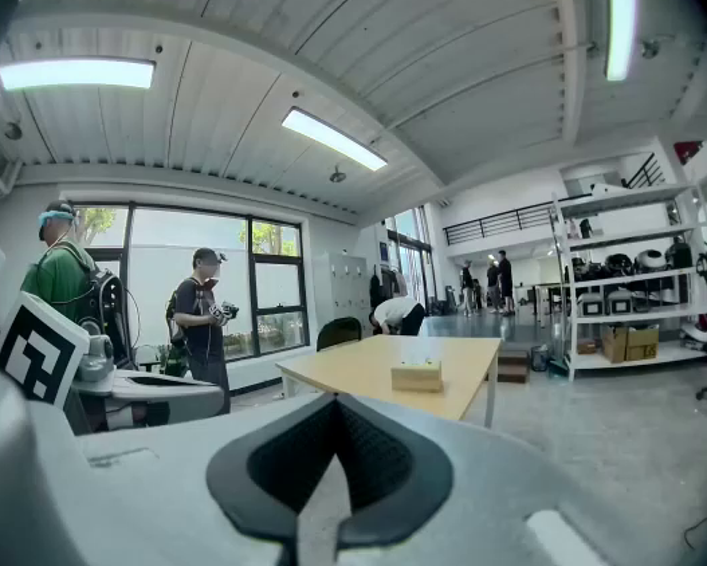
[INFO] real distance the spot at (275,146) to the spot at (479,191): 5.11 metres
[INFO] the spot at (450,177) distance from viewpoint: 2.72 metres
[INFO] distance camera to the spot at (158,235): 1.88 metres
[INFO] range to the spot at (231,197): 2.32 metres
